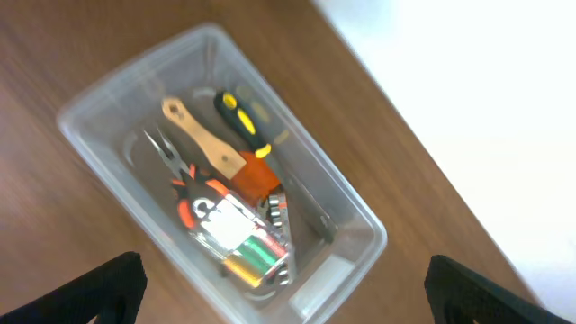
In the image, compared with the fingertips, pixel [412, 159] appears higher.
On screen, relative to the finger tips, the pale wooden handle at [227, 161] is higher.
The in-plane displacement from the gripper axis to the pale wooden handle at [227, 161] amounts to 7.8cm left and 8.8cm down.
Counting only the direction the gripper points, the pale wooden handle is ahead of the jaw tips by 27.4cm.
